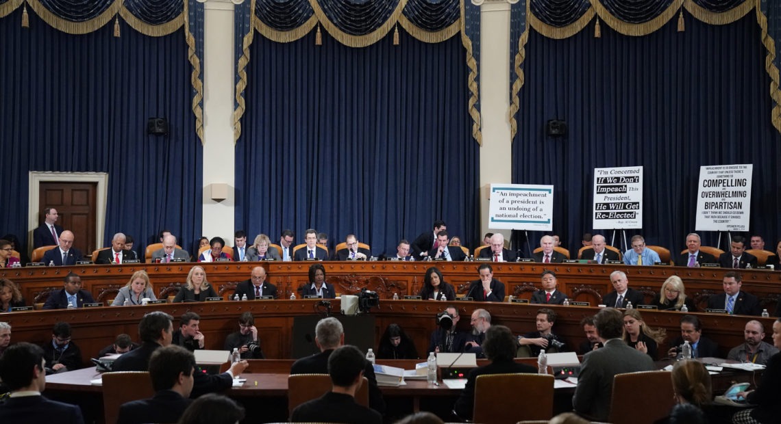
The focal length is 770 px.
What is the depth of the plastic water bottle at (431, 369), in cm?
539.8
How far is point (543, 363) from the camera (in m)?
5.51
